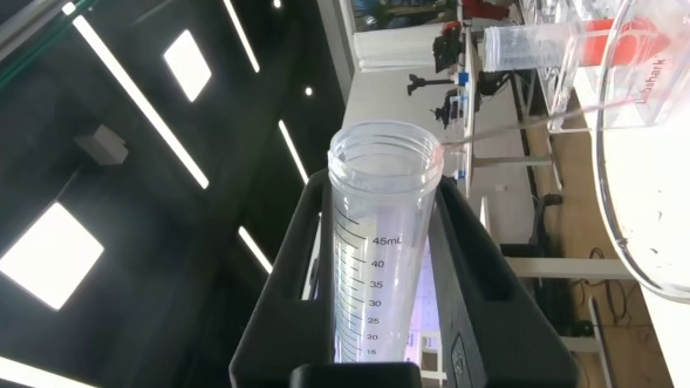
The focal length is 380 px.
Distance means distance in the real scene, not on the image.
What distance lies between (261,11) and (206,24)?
1212 millimetres

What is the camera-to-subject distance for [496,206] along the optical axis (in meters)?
3.639

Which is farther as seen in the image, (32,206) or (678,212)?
(32,206)

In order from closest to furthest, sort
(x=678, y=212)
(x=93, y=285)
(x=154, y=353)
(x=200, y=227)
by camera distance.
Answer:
1. (x=678, y=212)
2. (x=93, y=285)
3. (x=154, y=353)
4. (x=200, y=227)

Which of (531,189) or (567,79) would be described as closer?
(567,79)

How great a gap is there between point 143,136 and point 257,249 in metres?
2.343

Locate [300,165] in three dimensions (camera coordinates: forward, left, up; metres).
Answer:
(6.733, 0.786, 0.497)

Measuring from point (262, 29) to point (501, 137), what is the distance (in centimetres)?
401.9

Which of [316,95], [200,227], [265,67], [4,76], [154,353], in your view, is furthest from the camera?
[316,95]

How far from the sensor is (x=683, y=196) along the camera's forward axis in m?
0.245

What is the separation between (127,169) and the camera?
411.5cm

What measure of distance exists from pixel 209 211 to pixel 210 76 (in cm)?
180.4

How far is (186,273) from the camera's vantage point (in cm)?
468.8

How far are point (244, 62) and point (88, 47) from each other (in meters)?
2.256

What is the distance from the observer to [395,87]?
5480mm

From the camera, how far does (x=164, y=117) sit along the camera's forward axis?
4.501 metres

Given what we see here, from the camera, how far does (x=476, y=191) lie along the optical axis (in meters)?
3.809

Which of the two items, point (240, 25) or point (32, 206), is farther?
point (240, 25)

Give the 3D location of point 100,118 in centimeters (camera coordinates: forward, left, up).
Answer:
(384.0, 248.7, 76.2)

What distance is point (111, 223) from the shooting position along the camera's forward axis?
3.956m

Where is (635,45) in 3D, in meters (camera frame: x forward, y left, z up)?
(0.244, -0.190, 0.097)

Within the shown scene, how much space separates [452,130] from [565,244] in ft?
5.136

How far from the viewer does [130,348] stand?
402.7 centimetres
